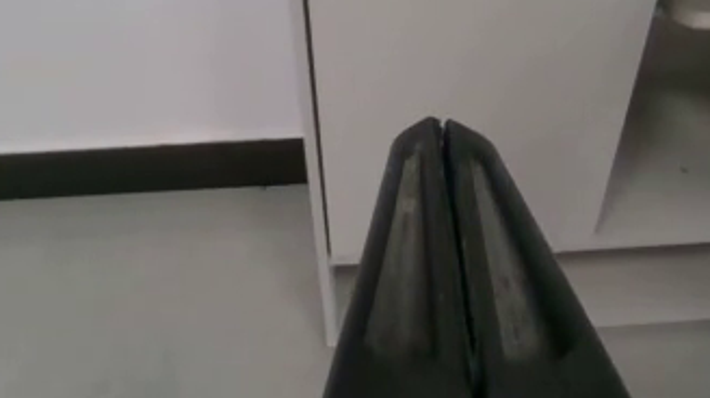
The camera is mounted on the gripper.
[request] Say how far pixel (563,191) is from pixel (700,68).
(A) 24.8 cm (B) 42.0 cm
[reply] B
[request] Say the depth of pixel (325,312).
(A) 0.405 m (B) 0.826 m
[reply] B
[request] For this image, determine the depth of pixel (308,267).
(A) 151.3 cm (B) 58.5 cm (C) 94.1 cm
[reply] C
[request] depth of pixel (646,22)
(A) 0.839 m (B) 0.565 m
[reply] B
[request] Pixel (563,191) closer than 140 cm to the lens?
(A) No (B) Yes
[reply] B
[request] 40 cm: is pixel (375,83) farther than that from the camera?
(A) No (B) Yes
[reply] B
